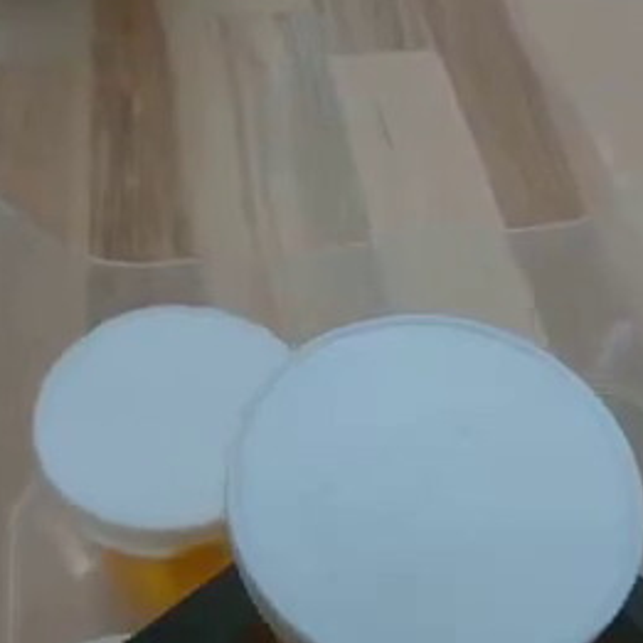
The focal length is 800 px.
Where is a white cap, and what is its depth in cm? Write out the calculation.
Pixel: (439, 535)
Endpoints: (244, 584), (637, 463)
Size in pixels = √((637 - 244)² + (584 - 463)²) = 411 px
Physical size ≈ 4.5 cm
Distance from the camera = focal length · physical size / size in pixels = 800 · 4.5 / 411 = 8.8 cm
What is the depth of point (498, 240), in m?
0.253
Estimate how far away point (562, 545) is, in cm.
8.3
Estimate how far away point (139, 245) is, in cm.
24.3
